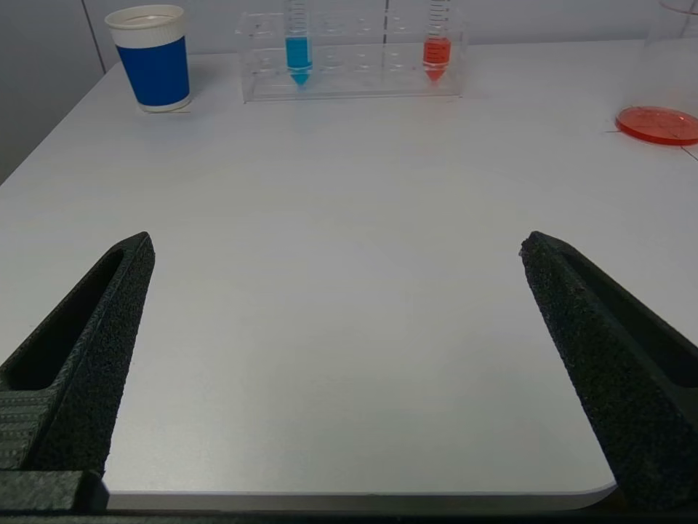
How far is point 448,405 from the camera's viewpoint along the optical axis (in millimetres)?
237

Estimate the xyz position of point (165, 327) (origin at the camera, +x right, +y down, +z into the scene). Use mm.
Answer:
(-109, 39, 269)

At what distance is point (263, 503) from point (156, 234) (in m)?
0.210

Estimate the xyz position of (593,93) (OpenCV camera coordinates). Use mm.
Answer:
(263, -183, 532)

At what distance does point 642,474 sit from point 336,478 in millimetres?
149

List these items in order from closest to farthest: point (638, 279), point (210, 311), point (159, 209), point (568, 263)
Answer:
point (568, 263) < point (210, 311) < point (638, 279) < point (159, 209)

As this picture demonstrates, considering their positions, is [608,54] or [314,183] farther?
[608,54]

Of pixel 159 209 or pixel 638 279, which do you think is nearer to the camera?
pixel 638 279

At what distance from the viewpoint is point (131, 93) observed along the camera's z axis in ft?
1.767

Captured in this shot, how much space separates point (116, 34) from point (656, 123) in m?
0.508

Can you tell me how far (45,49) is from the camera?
62.8cm

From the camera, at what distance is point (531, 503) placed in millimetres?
209

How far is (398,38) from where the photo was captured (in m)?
0.657

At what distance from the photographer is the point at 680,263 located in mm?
320

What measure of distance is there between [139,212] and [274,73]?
0.248 metres

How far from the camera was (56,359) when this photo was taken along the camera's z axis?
0.258ft

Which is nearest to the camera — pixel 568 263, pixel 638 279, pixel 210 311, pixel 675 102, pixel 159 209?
pixel 568 263

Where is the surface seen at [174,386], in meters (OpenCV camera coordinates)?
(-0.092, 0.065, 0.239)

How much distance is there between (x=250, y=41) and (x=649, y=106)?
40.4cm

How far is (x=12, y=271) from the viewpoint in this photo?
301 mm

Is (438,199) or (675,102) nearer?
(438,199)

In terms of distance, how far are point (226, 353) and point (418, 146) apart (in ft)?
0.896

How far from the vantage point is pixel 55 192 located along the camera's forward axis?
375mm
